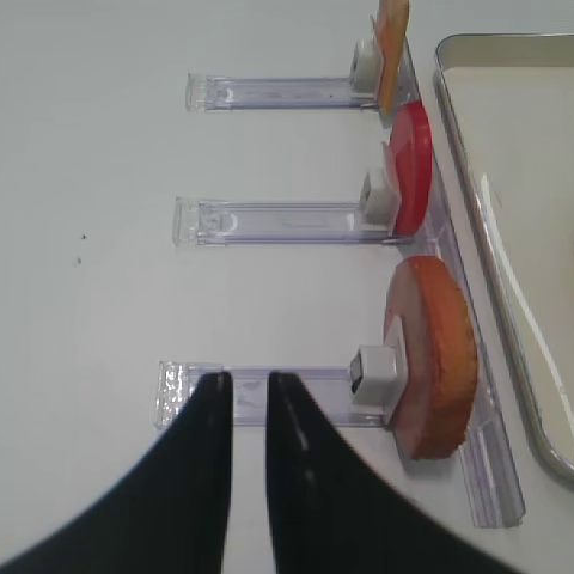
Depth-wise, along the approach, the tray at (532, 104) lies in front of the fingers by 37 centimetres.
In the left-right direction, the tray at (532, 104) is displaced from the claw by 23 centimetres to the right.
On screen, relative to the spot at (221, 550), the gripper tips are higher.
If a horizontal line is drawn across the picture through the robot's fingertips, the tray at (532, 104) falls above it.
